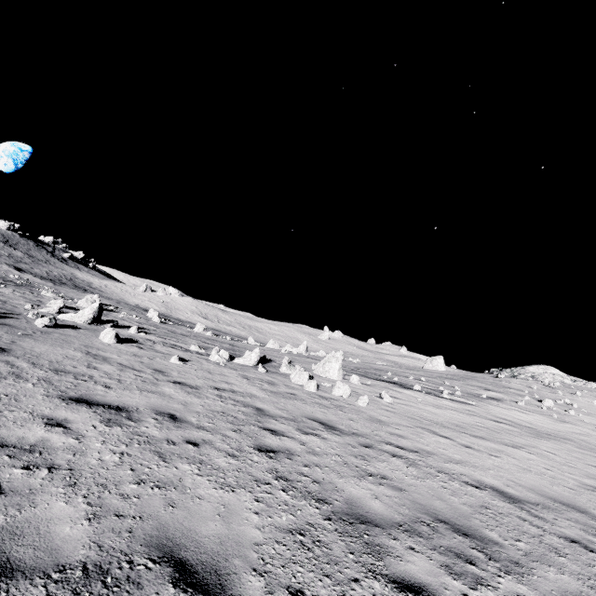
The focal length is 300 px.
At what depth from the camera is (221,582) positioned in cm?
280

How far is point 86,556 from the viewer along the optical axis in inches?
107

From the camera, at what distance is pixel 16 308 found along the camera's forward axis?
1597cm

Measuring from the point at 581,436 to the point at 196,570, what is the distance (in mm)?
20170

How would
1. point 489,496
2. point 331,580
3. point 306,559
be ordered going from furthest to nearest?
point 489,496
point 306,559
point 331,580

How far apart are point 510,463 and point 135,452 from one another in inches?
390

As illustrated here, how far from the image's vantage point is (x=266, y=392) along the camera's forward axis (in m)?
10.4

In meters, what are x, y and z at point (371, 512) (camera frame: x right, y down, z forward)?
(1.12, 3.29, 4.57)

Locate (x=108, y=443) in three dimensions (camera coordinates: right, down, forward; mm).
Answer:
(-3003, 2310, 4723)

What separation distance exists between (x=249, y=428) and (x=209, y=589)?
13.4 ft

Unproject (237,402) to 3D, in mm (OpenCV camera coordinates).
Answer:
(-1735, 2980, 8477)

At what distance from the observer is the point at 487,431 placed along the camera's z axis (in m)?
11.7

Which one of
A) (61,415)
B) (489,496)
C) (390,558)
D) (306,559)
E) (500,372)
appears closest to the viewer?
(306,559)

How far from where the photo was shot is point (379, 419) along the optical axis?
10109mm

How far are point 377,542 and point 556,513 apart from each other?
16.1ft

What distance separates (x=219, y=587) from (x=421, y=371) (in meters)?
29.7

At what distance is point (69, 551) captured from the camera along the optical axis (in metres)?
2.73

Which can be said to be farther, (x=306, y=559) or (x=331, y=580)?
(x=306, y=559)

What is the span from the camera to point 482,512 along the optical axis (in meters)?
5.41

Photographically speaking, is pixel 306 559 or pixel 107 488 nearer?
pixel 306 559

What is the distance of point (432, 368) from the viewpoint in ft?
153

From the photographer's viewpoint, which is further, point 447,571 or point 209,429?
point 209,429

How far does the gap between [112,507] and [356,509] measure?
333 cm
